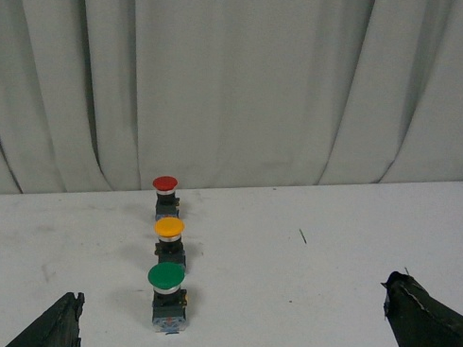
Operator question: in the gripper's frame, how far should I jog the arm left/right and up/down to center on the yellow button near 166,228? 3.5 cm left / 18.6 cm down
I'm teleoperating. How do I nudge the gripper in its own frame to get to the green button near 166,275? 3.1 cm left / 18.8 cm down / 23.1 cm forward
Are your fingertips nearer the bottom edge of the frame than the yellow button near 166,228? Yes
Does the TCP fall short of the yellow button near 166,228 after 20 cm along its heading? Yes
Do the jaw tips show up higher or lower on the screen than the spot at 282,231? Lower
